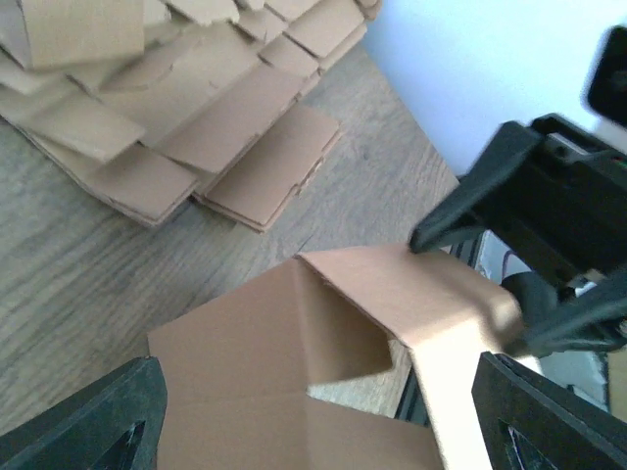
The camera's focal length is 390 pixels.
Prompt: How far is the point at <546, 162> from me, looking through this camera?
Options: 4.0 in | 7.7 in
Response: 7.7 in

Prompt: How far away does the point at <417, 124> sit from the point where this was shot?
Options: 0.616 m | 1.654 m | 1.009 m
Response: 0.616 m

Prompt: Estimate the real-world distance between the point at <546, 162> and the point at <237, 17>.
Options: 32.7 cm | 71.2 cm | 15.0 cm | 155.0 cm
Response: 32.7 cm

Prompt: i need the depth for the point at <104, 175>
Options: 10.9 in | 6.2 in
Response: 10.9 in

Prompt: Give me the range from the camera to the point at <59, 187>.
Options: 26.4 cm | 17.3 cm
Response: 26.4 cm

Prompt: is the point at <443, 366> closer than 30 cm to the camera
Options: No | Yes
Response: Yes

